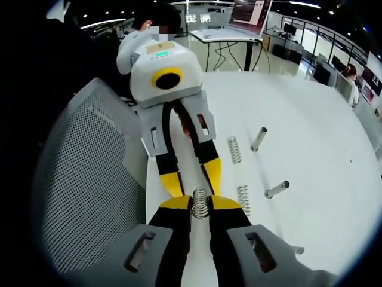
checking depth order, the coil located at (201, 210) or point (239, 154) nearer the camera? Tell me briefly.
The coil located at (201, 210) is closer to the camera.

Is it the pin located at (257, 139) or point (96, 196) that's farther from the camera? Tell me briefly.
the pin located at (257, 139)

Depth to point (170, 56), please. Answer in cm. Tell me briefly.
The camera is 8.1 centimetres from point (170, 56).

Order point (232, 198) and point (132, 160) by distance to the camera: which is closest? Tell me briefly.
Point (232, 198), by the look of it.

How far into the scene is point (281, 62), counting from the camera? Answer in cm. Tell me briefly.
That's 257.9 centimetres.

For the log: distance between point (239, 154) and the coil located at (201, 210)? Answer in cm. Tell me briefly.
They're about 15.0 centimetres apart.

